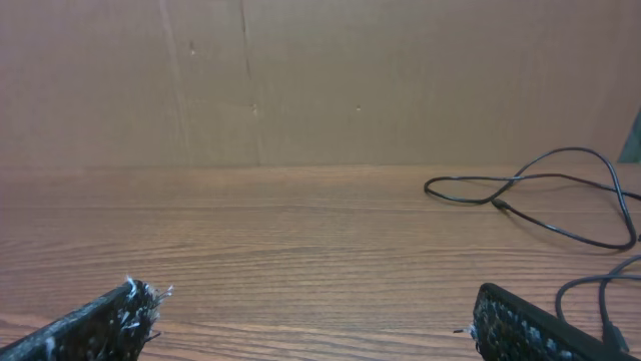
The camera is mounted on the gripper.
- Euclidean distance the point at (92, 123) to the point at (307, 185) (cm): 45.8
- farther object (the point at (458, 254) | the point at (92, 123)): point at (92, 123)
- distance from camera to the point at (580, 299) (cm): 31.6
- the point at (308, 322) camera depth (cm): 30.8
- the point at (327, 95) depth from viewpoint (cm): 58.1
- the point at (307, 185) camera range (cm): 56.5
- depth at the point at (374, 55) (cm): 54.5
